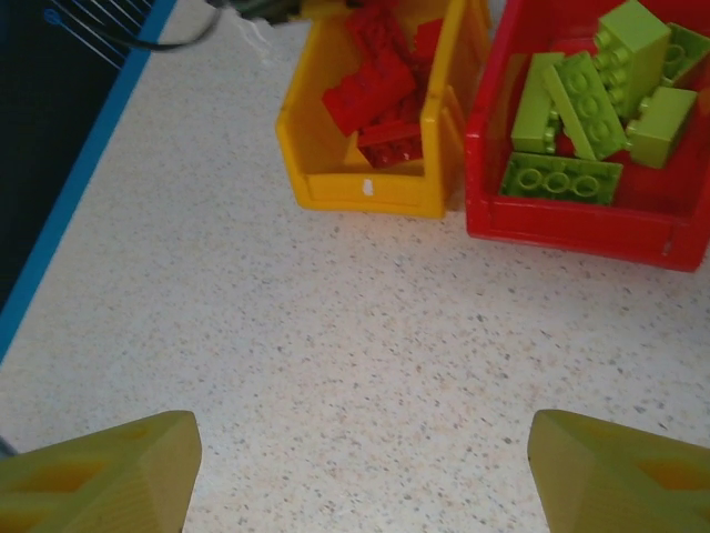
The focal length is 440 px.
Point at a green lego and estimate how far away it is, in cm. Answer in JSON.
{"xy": [592, 127], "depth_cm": 25.6}
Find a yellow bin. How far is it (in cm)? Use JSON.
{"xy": [331, 174], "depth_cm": 31.5}
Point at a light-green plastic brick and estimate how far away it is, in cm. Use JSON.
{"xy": [536, 128], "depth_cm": 26.6}
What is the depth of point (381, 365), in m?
0.300
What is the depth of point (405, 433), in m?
0.278
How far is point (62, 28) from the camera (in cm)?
56.6
